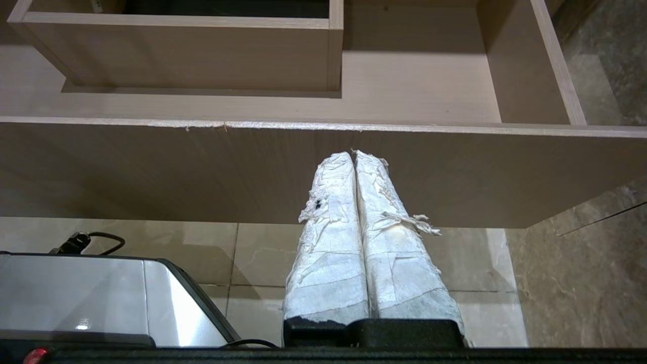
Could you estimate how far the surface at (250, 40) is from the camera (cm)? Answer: Roughly 41.6 cm from the viewpoint.
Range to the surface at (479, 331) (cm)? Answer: It's about 61.2 cm away.
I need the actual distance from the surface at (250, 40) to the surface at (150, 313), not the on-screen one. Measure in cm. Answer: Around 36.6 cm.
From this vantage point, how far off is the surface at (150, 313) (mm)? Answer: It's about 400 mm away.
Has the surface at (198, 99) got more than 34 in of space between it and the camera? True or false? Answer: False
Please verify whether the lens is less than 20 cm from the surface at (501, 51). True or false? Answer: False
